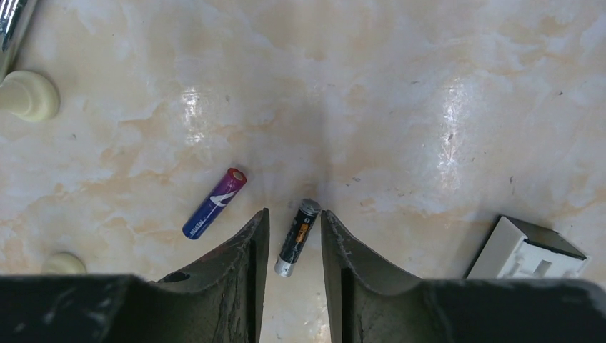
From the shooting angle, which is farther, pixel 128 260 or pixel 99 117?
pixel 128 260

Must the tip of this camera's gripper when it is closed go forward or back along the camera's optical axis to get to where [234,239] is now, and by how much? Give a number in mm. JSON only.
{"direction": "back", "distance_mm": 45}

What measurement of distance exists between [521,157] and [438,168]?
3.5 cm

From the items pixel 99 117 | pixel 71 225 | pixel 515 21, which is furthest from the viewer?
pixel 71 225

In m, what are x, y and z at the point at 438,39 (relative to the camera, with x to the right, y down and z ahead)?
(0.055, -0.054, 0.124)

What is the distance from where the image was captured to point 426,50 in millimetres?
126

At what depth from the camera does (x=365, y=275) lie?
75mm

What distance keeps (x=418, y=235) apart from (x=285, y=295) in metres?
0.079

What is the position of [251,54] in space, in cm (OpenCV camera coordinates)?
(-2.3, -5.2, 13.4)

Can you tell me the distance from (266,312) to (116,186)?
0.356ft

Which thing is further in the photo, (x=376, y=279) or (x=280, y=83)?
(x=280, y=83)

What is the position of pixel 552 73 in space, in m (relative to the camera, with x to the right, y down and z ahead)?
(0.100, -0.040, 0.123)

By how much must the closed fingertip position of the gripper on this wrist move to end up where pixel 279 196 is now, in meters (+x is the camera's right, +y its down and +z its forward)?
(-0.008, -0.009, 0.005)

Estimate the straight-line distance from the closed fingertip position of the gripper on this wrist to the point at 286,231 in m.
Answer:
0.015

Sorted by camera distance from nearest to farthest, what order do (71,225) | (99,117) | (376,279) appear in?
(376,279), (99,117), (71,225)

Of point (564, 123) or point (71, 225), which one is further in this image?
point (71, 225)

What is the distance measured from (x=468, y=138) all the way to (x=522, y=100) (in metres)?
0.025

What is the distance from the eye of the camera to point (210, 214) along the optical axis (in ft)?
0.494

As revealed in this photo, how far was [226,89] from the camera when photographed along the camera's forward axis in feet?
0.461

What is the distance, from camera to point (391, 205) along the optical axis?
0.148m

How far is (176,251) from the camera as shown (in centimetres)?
17.1

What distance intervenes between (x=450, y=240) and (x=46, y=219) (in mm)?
221

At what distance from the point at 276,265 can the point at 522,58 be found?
143 mm

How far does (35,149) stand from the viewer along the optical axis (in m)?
0.162

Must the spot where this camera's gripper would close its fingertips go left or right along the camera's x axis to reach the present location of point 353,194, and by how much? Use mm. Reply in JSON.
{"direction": "right", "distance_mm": 28}

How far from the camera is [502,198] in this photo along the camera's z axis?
0.140 meters

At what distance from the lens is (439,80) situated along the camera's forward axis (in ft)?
0.422
